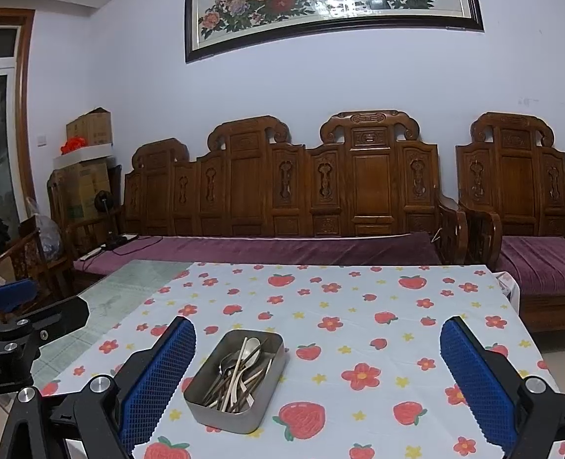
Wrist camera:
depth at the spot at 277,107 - 1.6 metres
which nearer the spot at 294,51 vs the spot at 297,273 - the spot at 297,273
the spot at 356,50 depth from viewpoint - 1.4 metres
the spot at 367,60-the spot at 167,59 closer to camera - the spot at 367,60
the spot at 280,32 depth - 1.5 metres
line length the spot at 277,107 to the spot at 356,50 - 0.6 metres
